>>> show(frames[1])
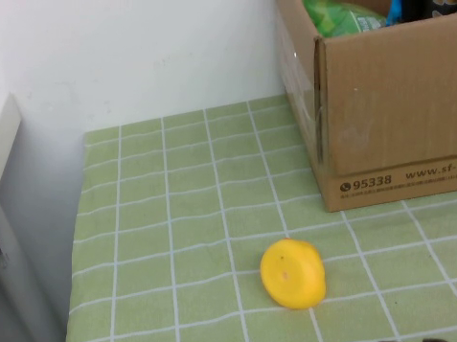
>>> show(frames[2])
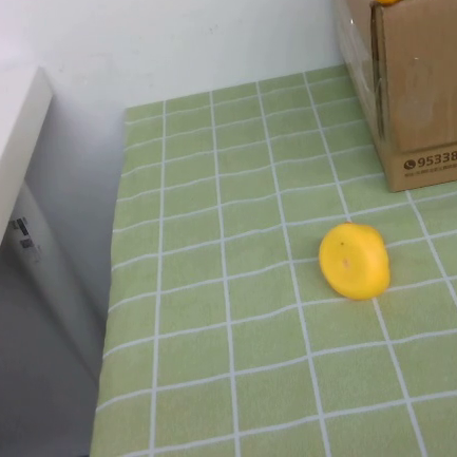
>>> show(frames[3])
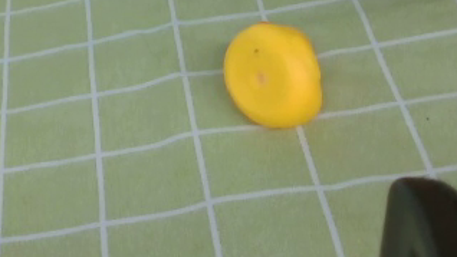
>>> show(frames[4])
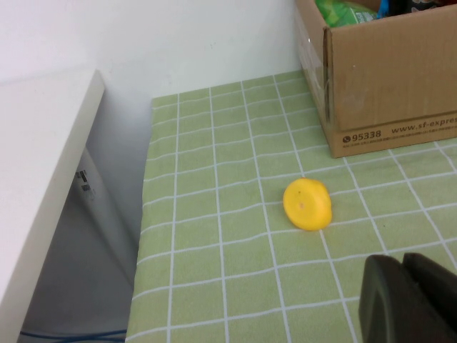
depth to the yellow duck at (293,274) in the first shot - 0.410 m
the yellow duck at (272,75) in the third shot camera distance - 0.409 m
